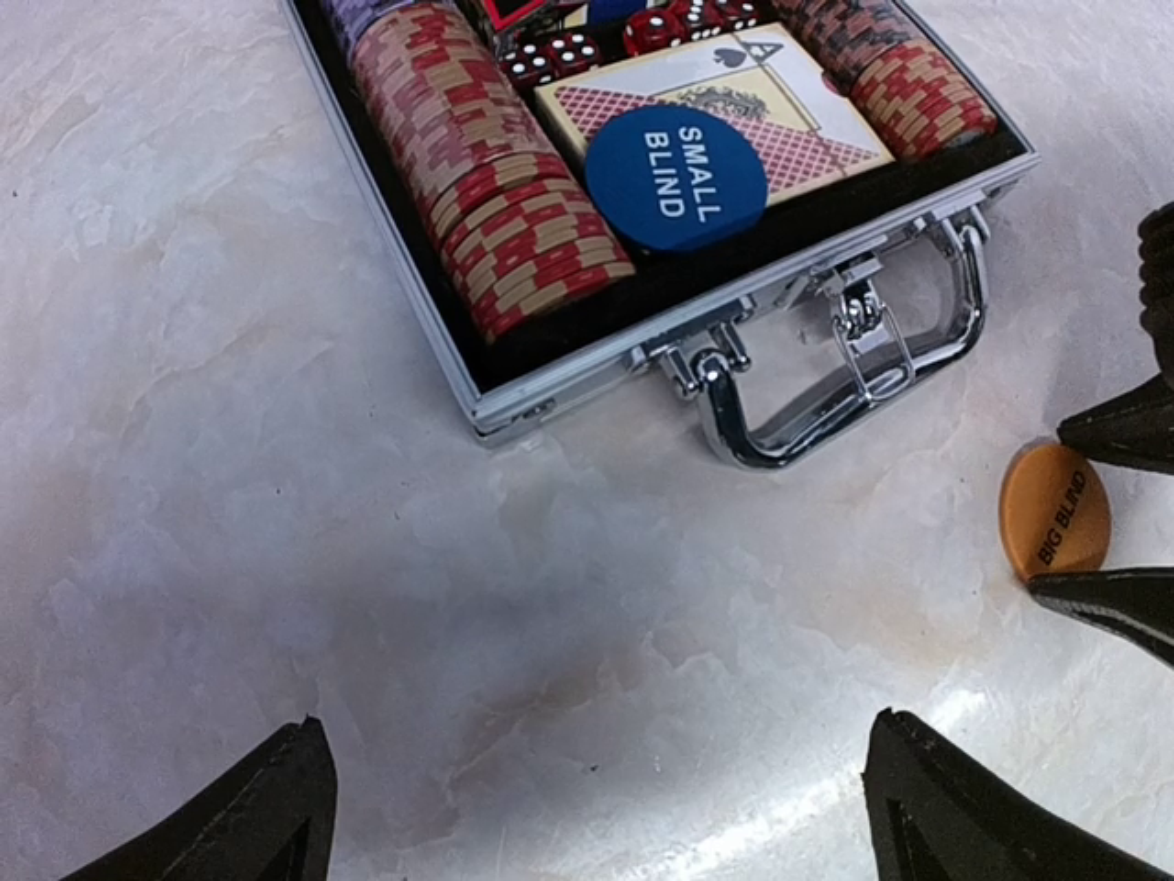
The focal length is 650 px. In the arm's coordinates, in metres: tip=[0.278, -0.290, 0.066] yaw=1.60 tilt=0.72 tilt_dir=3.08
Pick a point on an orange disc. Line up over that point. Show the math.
Orange disc: at (1053, 503)
Where the gripper would land: (576, 709)
Offset right in the picture: about 0.151 m
Offset up in the picture: about 0.047 m
Picture right, in the arm's axes = (cos(yaw), sin(yaw)) = (cos(1.60), sin(1.60)) = (-0.029, 1.000)
Picture up, in the arm's axes = (-sin(yaw), cos(yaw)) = (-1.000, -0.029)
Move = offset right * picture right + offset up * picture up = 0.151 * (-0.029, 1.000) + 0.047 * (-1.000, -0.029) = (-0.051, 0.150) m
Target = tip + move = (0.278, -0.290) + (-0.051, 0.150) = (0.227, -0.140) m
Length of the move = sqrt((-0.051)^2 + 0.150^2) = 0.158 m
Lined up before the move (within 0.02 m)? 0.158 >= 0.02, so no
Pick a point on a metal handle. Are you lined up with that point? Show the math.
Metal handle: at (850, 395)
Where the gripper would land: (576, 709)
Offset right in the picture: about 0.074 m
Offset up in the picture: about 0.078 m
Picture right, in the arm's axes = (cos(yaw), sin(yaw)) = (cos(1.60), sin(1.60)) = (-0.029, 1.000)
Picture up, in the arm's axes = (-sin(yaw), cos(yaw)) = (-1.000, -0.029)
Move = offset right * picture right + offset up * picture up = 0.074 * (-0.029, 1.000) + 0.078 * (-1.000, -0.029) = (-0.080, 0.072) m
Target = tip + move = (0.278, -0.290) + (-0.080, 0.072) = (0.198, -0.218) m
Length of the move = sqrt((-0.080)^2 + 0.072^2) = 0.108 m
Lined up (within 0.02 m)? 0.108 >= 0.02, so no
